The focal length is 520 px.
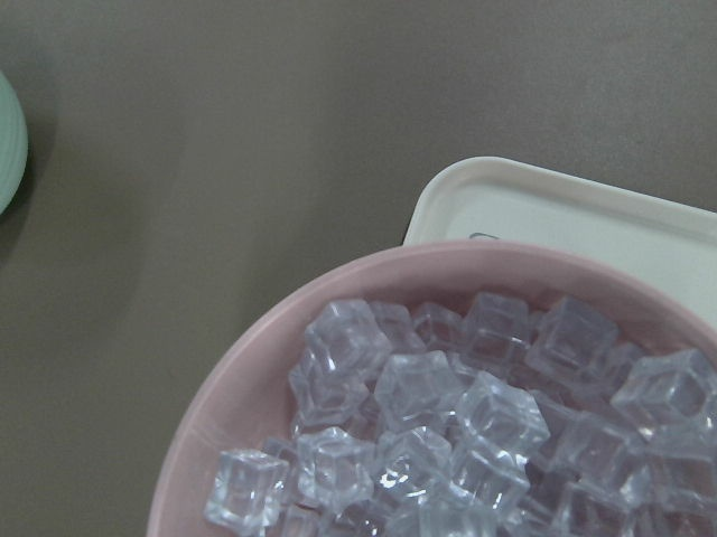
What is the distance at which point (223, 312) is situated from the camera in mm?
279

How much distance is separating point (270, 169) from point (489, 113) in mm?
122

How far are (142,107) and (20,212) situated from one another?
9.5 cm

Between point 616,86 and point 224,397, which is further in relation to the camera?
point 616,86

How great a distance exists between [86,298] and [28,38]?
0.176 meters

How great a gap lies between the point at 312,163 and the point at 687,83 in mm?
199

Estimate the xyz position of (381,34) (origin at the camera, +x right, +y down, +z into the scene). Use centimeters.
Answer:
(1.2, -13.2, 29.3)

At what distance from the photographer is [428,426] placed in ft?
0.614

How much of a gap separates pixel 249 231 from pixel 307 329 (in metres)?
0.114

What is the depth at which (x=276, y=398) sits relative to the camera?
0.207 metres

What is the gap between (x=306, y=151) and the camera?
0.287m

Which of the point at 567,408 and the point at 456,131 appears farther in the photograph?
the point at 456,131

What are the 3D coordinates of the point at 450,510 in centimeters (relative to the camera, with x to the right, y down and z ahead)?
(3.2, 8.6, 18.1)

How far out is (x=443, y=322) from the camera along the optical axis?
0.207 m

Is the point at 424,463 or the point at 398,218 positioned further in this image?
the point at 398,218

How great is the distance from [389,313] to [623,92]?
0.180m

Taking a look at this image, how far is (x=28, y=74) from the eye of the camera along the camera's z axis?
322 millimetres

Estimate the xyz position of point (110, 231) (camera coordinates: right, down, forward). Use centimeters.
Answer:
(-14.3, -2.0, 29.6)

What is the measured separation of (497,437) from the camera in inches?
7.07

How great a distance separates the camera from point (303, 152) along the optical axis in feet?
0.943

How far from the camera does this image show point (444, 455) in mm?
186
